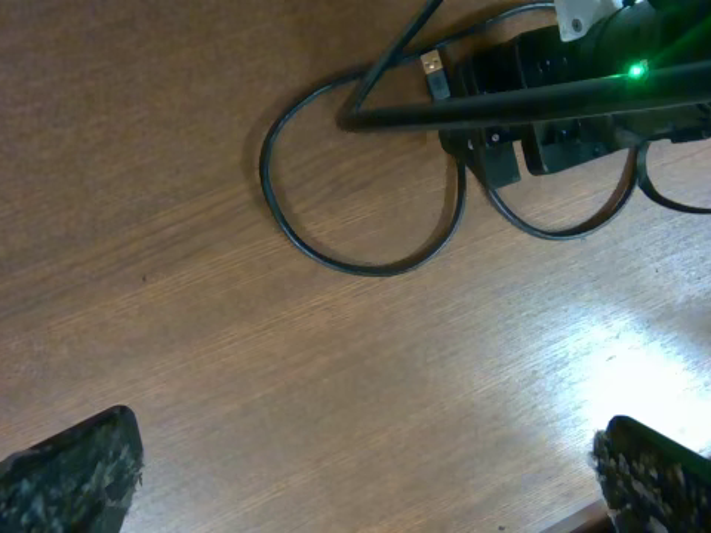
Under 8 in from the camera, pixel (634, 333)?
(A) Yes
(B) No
B
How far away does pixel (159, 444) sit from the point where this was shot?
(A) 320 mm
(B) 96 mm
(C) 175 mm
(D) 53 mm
A
